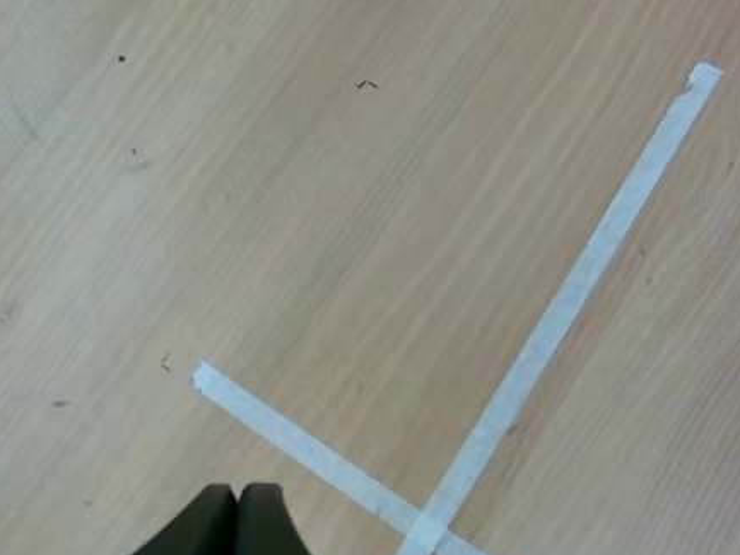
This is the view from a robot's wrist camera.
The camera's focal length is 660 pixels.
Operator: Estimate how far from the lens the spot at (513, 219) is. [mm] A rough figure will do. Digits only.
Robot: 301
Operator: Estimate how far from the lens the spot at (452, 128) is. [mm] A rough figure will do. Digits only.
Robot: 312
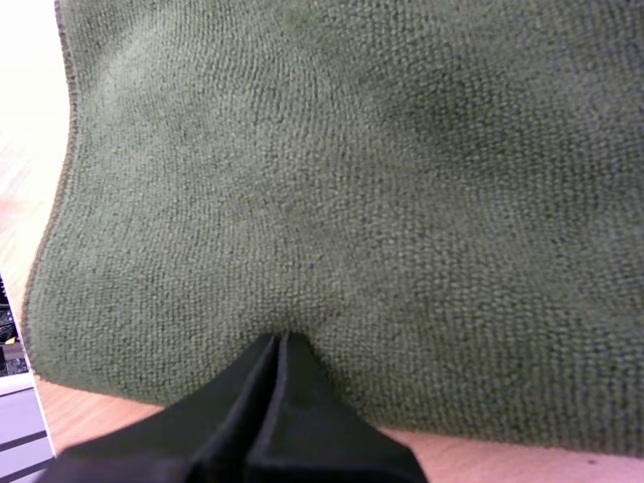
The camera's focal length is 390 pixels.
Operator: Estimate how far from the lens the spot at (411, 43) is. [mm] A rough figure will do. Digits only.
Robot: 108
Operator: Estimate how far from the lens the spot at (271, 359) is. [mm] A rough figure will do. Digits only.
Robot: 96
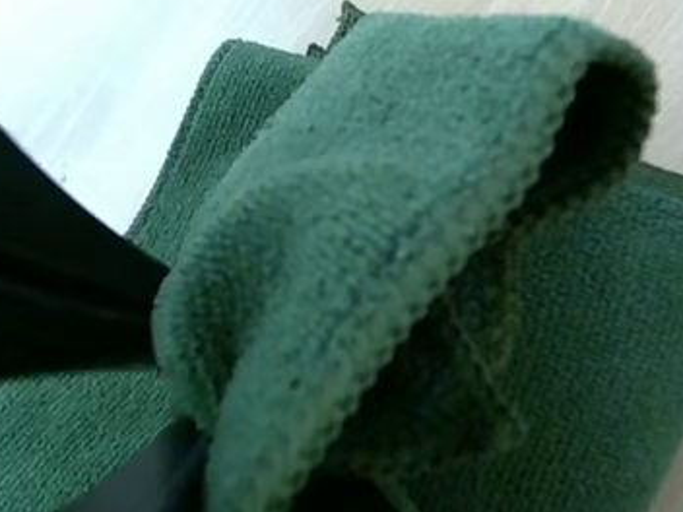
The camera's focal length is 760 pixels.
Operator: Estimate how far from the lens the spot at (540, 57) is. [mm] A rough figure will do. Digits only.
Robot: 84
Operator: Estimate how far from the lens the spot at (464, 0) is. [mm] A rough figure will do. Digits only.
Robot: 235
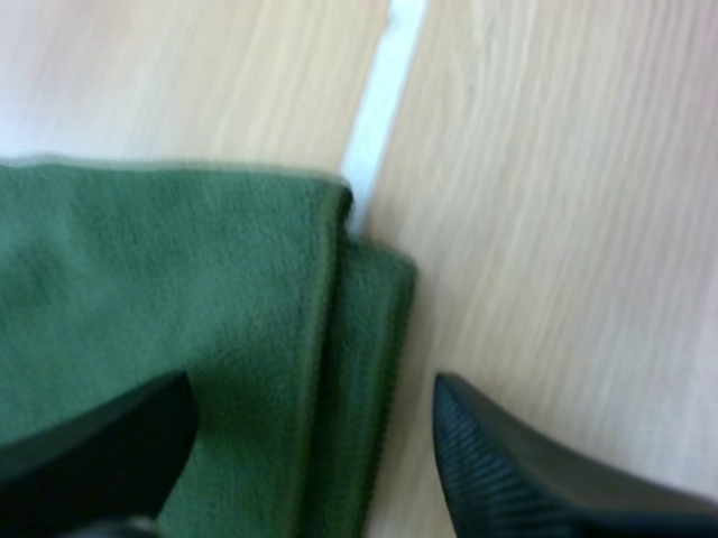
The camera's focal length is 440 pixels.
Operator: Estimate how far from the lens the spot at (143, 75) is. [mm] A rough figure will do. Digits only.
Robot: 176
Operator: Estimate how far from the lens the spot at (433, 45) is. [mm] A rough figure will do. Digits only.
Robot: 143
